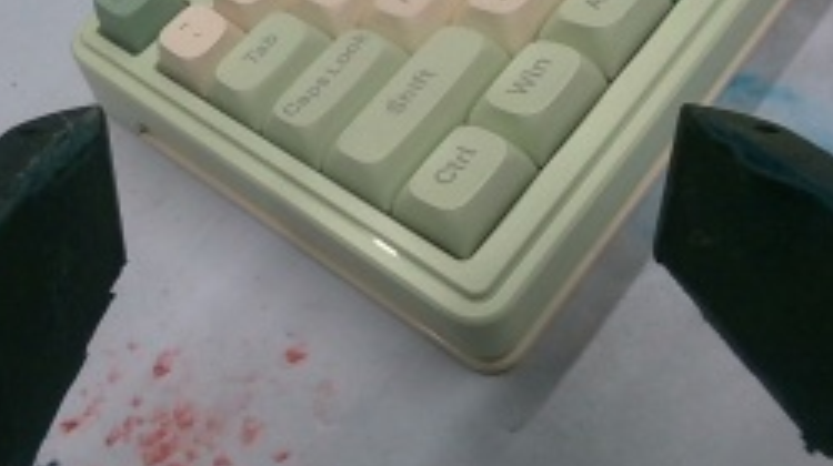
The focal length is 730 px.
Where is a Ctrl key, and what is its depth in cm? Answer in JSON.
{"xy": [464, 168], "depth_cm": 13.0}
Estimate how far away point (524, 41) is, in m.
0.147
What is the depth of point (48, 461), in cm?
15.8
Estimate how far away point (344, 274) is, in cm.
15.5
